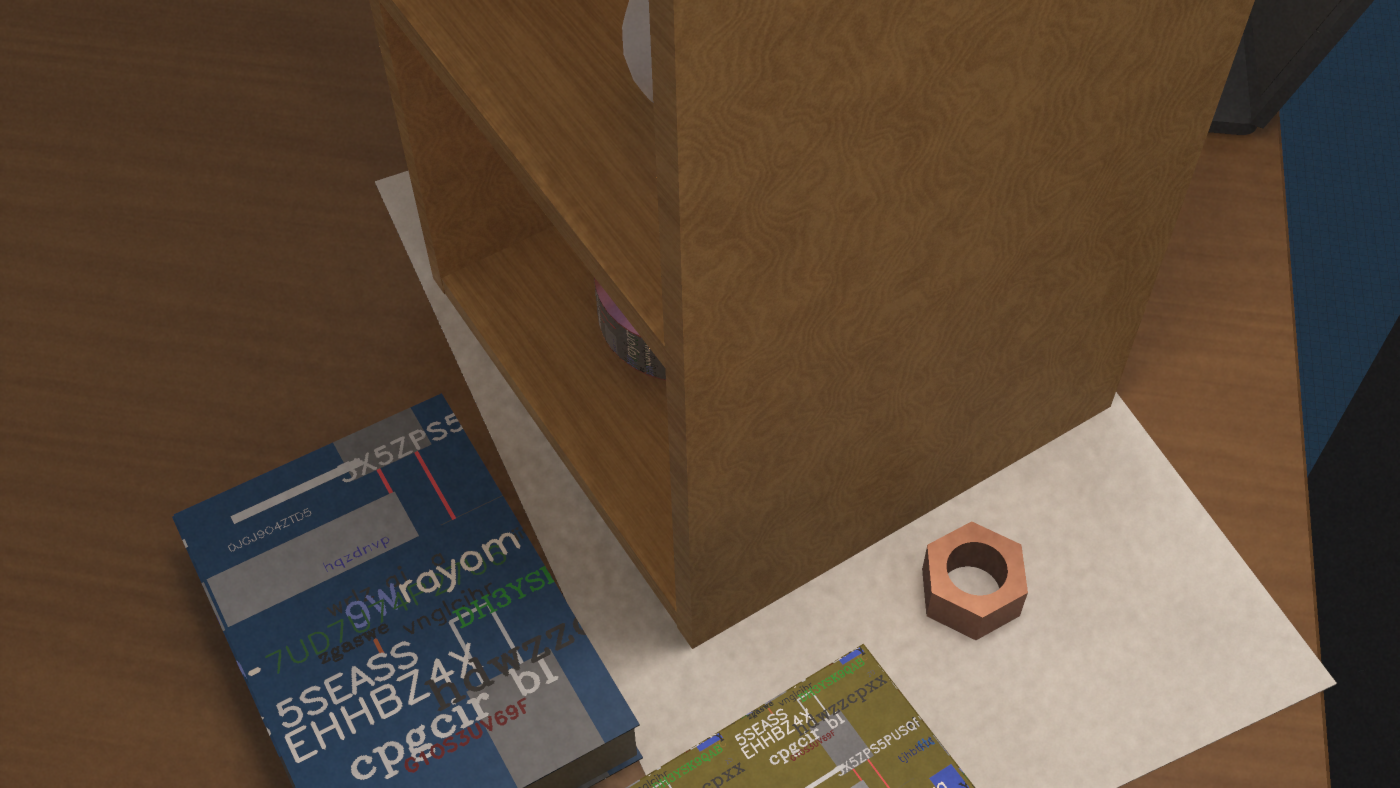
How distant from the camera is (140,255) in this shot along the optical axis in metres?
0.762

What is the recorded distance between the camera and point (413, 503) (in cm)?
63.9

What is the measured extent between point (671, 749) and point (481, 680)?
80 mm

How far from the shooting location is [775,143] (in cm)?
42.4

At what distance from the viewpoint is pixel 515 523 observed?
2.076ft

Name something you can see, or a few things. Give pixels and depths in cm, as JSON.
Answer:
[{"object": "book", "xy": [404, 620], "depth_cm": 60.8}]

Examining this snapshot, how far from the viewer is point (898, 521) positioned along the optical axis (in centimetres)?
66.0

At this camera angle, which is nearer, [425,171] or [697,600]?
[697,600]

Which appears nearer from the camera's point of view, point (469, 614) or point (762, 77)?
point (762, 77)

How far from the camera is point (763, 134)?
418mm

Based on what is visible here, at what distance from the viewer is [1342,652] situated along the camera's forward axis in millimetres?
1537

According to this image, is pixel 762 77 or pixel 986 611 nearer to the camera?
pixel 762 77

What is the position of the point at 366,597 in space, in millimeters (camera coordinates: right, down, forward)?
(-131, 80, 614)

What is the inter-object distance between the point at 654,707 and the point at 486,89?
0.815 feet

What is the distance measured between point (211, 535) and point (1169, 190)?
1.306 feet

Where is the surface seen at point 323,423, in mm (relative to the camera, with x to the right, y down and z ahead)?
(-169, 13, 703)

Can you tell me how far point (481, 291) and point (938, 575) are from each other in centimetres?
25.3

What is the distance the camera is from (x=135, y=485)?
684mm
